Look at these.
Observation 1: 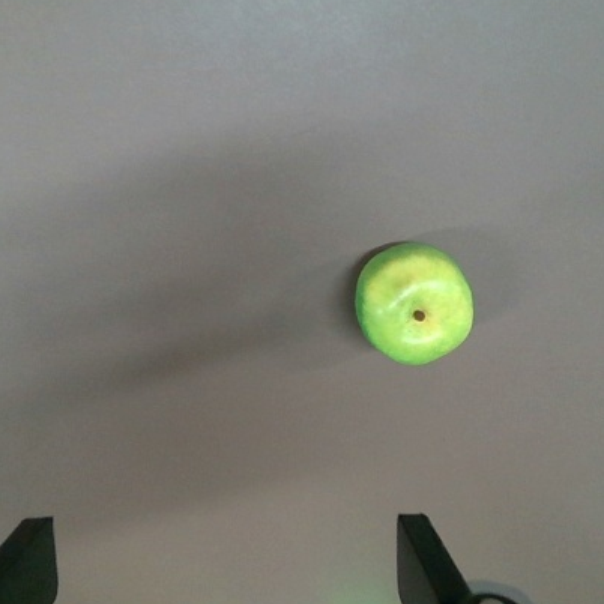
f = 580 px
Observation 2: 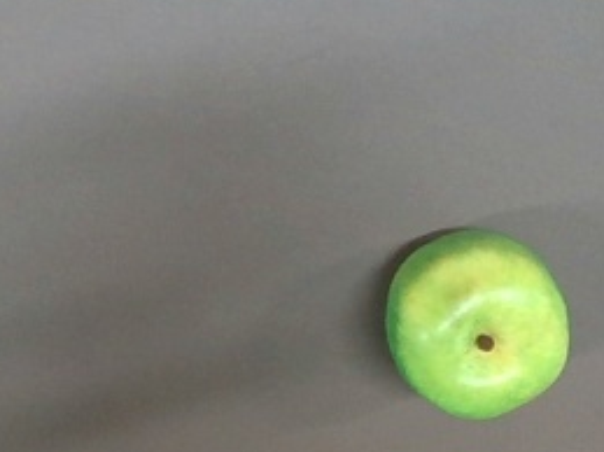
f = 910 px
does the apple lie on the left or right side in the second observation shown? Right
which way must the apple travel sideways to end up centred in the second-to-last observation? Left
